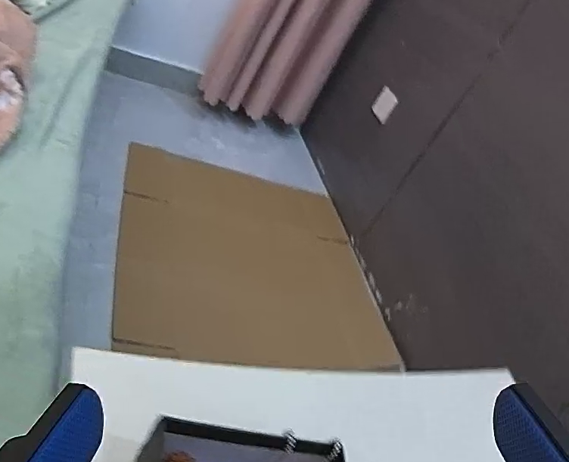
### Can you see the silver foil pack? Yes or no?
No

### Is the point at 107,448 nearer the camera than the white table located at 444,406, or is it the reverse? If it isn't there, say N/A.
point at 107,448

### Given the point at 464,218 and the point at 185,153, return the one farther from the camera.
point at 185,153

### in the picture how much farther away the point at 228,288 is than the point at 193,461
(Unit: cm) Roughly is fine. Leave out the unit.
84

